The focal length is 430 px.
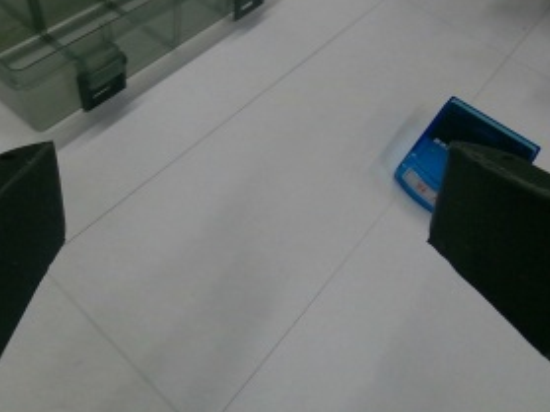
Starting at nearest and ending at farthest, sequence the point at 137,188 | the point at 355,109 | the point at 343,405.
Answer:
the point at 343,405 < the point at 137,188 < the point at 355,109

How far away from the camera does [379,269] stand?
20.0 centimetres

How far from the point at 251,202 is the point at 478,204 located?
12.7 cm

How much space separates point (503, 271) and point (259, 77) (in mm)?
196

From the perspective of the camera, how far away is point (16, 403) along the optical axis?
0.139 meters

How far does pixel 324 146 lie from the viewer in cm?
23.3

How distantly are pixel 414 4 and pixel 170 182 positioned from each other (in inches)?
9.42

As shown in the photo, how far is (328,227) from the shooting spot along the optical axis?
20.6 cm

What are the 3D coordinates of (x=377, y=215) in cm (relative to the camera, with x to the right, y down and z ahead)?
(4.9, 0.5, 21.6)

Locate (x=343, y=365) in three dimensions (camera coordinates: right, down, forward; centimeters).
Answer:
(2.6, 6.2, 17.3)

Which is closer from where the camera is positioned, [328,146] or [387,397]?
[387,397]

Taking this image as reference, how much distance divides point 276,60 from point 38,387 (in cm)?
21.3

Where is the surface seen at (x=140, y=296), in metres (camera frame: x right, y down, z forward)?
(-0.054, 0.037, 0.168)

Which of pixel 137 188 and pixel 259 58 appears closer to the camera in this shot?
pixel 137 188

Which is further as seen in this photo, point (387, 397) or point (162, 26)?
point (162, 26)

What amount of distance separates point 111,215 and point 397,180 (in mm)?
144

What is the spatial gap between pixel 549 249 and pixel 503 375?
0.447ft

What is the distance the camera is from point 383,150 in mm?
240

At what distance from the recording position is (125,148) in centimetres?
20.5

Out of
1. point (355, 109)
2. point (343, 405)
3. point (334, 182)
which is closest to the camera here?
point (343, 405)

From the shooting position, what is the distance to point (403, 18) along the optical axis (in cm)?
31.3

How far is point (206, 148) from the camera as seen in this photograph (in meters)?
0.215

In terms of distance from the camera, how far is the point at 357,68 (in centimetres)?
27.4
